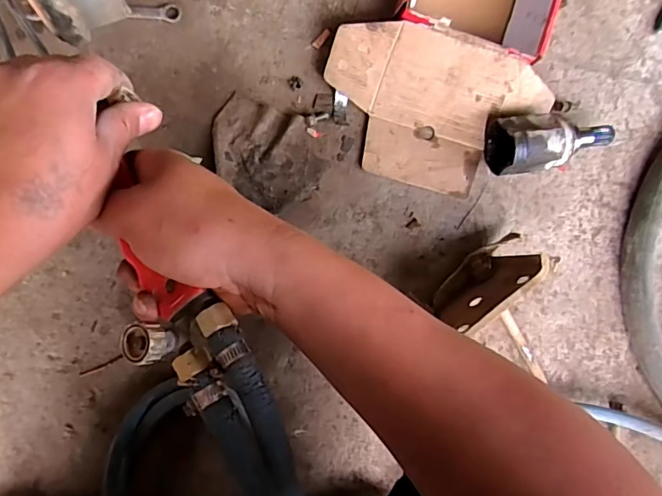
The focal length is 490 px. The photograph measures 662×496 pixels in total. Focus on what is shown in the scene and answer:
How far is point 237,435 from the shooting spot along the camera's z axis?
0.866ft

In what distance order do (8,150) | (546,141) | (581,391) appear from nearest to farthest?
(8,150)
(546,141)
(581,391)

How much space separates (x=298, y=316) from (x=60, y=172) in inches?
5.35

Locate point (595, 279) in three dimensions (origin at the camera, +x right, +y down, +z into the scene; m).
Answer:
(0.355, 0.043, 0.698)

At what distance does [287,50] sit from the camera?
25.15 inches

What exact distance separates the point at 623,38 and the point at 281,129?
1.651 feet

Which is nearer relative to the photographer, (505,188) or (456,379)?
(456,379)

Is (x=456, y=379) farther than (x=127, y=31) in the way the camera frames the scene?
No

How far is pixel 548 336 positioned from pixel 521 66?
0.352m

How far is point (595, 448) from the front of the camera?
8.84 inches

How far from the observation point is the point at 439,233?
670 millimetres

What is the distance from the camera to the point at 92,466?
22.16 inches

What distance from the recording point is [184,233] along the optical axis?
240mm

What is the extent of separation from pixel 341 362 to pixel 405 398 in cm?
3.6

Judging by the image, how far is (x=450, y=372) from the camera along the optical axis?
23.7cm

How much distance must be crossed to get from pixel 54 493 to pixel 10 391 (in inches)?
5.10

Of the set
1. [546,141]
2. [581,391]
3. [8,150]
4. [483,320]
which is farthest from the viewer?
[581,391]

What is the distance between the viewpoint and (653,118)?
2.390ft

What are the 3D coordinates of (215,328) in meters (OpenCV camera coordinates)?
(-0.063, 0.044, 0.264)

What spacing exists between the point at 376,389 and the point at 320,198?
0.420m

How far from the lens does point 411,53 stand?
622 millimetres

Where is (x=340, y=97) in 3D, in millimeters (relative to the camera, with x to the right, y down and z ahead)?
(10, -198, 651)
